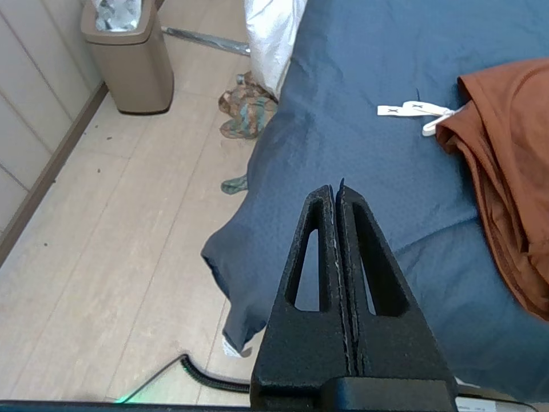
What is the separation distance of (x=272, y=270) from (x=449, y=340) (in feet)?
0.76

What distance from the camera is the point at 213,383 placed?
90.5cm

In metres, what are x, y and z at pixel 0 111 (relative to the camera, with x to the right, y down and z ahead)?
(-0.668, -0.231, 0.956)

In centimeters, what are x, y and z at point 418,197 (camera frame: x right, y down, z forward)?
(17.2, -1.1, 43.3)

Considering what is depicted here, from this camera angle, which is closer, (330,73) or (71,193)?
(330,73)

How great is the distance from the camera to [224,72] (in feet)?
4.38

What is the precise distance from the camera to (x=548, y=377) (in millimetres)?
440

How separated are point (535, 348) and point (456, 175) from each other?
0.730 ft

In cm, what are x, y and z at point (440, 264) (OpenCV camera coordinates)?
(19.0, 6.7, 41.4)

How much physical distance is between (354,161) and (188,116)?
3.015ft

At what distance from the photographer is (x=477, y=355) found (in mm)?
439

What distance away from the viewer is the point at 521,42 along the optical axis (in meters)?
0.57

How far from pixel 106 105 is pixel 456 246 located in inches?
47.83

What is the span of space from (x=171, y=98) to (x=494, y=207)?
111.2 cm

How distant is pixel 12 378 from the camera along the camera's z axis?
921 millimetres

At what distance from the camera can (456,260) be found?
413mm

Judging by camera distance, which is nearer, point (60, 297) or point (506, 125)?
point (506, 125)

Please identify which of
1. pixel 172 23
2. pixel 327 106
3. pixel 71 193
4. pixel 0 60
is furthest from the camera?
pixel 172 23

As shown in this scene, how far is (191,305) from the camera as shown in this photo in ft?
3.25

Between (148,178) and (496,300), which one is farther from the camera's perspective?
(148,178)

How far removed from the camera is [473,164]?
1.330 ft

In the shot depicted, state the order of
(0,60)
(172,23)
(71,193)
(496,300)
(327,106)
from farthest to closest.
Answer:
(172,23), (71,193), (0,60), (327,106), (496,300)

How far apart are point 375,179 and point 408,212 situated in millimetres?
55
